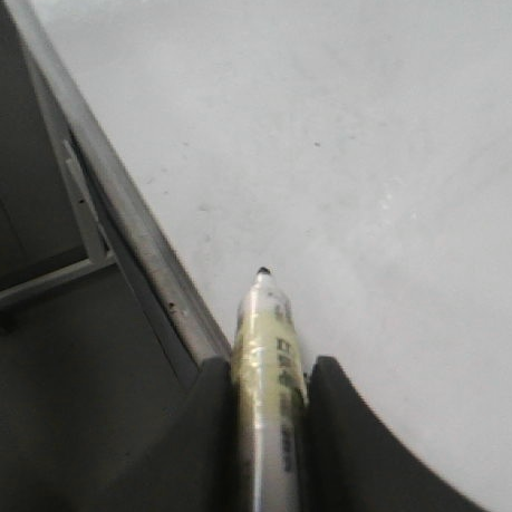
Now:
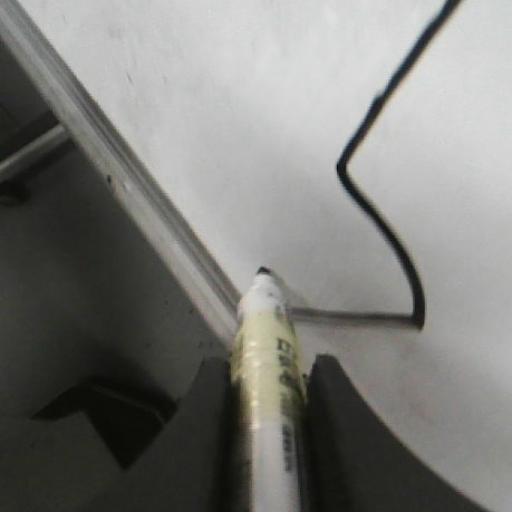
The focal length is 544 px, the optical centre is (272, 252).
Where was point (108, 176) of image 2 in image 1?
[171, 303]
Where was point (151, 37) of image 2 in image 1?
[231, 215]
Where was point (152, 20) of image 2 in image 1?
[235, 204]
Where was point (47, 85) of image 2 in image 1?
[138, 232]
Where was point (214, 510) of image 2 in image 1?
on the gripper
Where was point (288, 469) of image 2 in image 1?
moved
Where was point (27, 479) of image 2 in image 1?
out of view
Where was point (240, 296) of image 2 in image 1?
hidden
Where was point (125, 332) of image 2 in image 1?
[73, 486]
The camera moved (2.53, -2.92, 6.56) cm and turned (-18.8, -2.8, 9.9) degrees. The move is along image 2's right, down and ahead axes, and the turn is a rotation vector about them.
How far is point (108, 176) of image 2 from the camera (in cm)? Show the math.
Same point in image 1: (171, 303)
Lens distortion: small
With the camera's turn undone = (171, 303) rotated by (18.8, 2.8, -9.9) degrees = (191, 138)
Disparity in x = 191 − 108 = 83 px
Pixels from centre = 191 − 272 = -81 px
Depth = (focal length × move right − pixels from centre × move ahead) ÷ disparity = (544 × 2.53 − (-81) × 6.56) ÷ 83 = (1376.32 − (-531.36)) ÷ 83 = 1907.68 ÷ 83 = 23.0 cm
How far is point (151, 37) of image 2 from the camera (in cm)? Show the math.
Same point in image 1: (231, 215)
Lens distortion: small
With the camera's turn undone = (231, 215) rotated by (18.8, 2.8, -9.9) degrees = (233, 32)
Disparity in x = 233 − 151 = 82 px
Pixels from centre = 233 − 272 = -39 px
Depth = (focal length × move right − pixels from centre × move ahead) ÷ disparity = (544 × 2.53 − (-39) × 6.56) ÷ 82 = (1376.32 − (-255.84)) ÷ 82 = 1632.16 ÷ 82 = 19.9 cm
